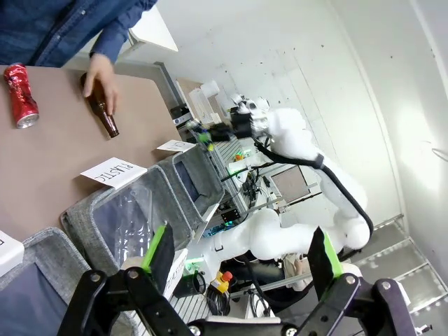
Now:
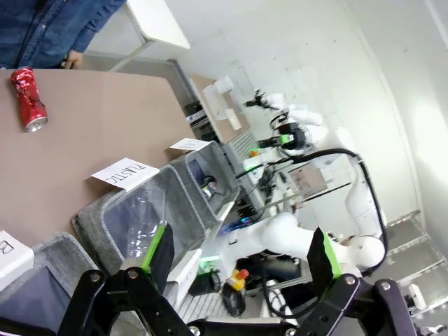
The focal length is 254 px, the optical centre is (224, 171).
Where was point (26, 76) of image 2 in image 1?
[18, 73]
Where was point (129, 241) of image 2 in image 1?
[116, 240]
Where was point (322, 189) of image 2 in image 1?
[305, 193]
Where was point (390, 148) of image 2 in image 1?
[374, 154]
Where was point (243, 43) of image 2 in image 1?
[230, 47]
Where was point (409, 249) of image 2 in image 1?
[392, 253]
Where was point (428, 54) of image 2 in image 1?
[414, 62]
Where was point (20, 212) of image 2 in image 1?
[10, 208]
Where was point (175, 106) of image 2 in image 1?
[162, 108]
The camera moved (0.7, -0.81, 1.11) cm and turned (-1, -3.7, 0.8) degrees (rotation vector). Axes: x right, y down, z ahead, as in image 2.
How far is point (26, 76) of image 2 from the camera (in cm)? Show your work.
In image 1: (18, 73)
Lens distortion: too large to triangulate
Estimated depth ≈ 36.1 cm
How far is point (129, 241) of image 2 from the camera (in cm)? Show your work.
In image 1: (116, 240)
Lens distortion: too large to triangulate
Estimated depth ≈ 52.1 cm
